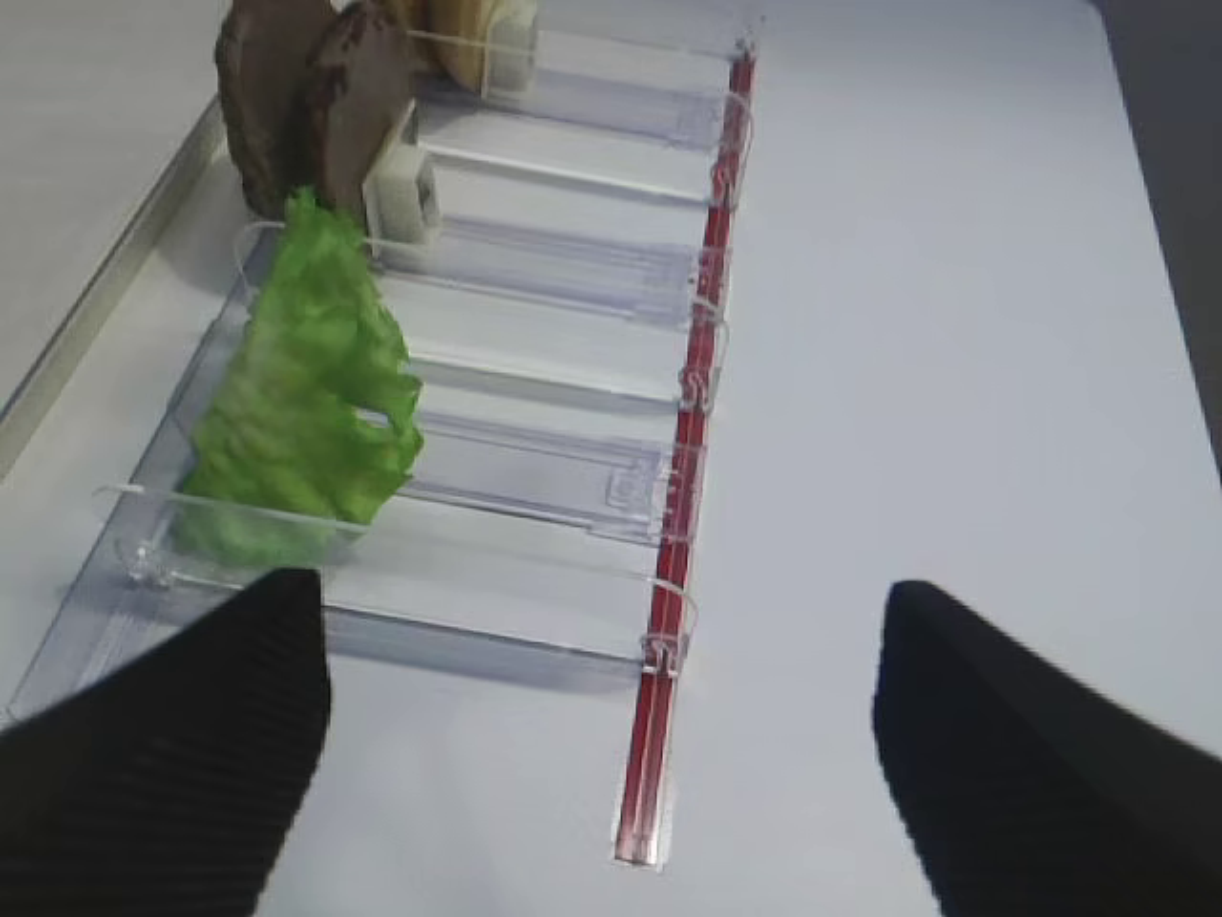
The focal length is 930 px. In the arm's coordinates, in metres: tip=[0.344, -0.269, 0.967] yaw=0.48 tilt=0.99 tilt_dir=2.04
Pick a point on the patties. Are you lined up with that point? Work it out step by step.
Patties: at (316, 106)
Spot straight below the gripper: (604, 872)
Offset right in the image: about -0.098 m
Offset up in the image: about 0.218 m
Image right, in the arm's axes = (cos(yaw), sin(yaw)) = (cos(0.48), sin(0.48)) = (0.887, 0.462)
Image up, in the arm's axes = (-sin(yaw), cos(yaw)) = (-0.462, 0.887)
Move = offset right * image right + offset up * image up = -0.098 * (0.887, 0.462) + 0.218 * (-0.462, 0.887) = (-0.188, 0.148) m
Target = tip + move = (0.344, -0.269) + (-0.188, 0.148) = (0.156, -0.121) m
Length of the move = sqrt((-0.188)^2 + 0.148^2) = 0.239 m
Lined up (within 0.02 m)? 0.239 >= 0.02, so no
